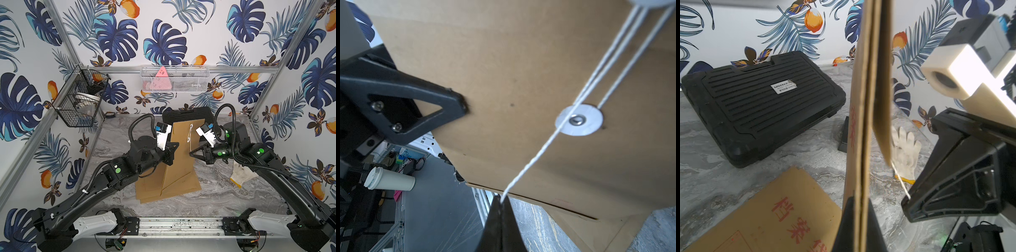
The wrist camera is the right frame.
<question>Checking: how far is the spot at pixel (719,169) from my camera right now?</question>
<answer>42.4 cm</answer>
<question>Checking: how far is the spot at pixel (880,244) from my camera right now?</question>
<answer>6.7 cm</answer>
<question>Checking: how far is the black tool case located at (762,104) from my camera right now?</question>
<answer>46.6 cm</answer>
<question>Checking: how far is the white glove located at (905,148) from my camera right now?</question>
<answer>61.5 cm</answer>
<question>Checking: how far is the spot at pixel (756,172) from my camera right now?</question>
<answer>44.2 cm</answer>
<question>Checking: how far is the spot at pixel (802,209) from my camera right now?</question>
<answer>42.2 cm</answer>
